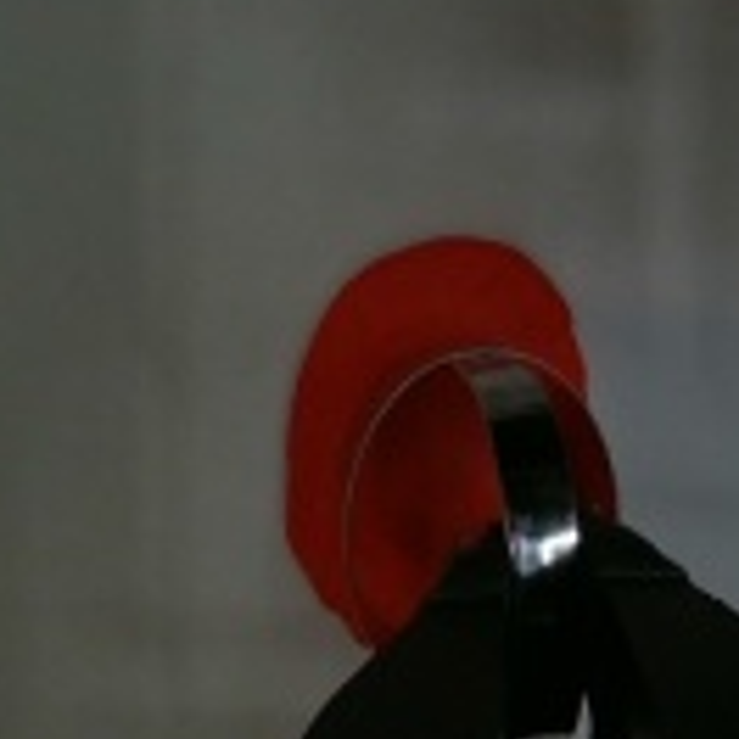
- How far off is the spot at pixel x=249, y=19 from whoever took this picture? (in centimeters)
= 21.7
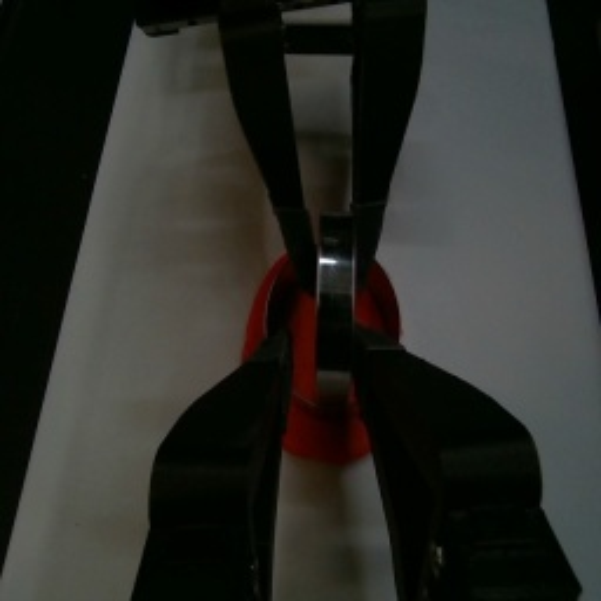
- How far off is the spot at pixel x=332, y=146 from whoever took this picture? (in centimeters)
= 21.6
